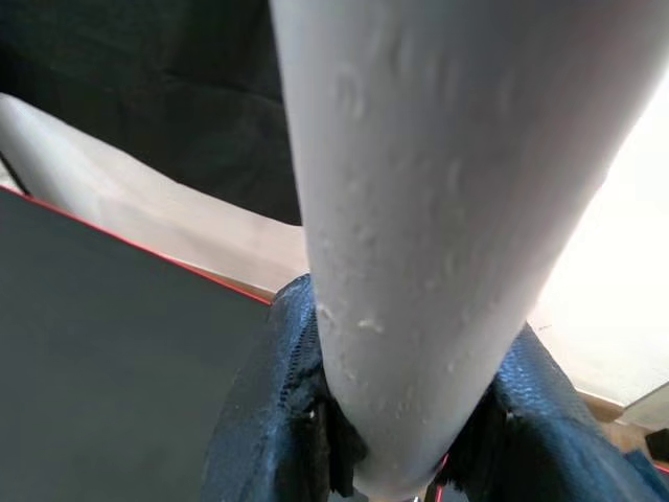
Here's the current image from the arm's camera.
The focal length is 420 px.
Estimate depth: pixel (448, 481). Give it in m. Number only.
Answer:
0.071
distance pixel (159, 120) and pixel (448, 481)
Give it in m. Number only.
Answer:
0.649
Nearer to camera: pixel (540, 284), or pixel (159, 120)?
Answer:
pixel (540, 284)
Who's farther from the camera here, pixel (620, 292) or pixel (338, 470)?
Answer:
pixel (620, 292)
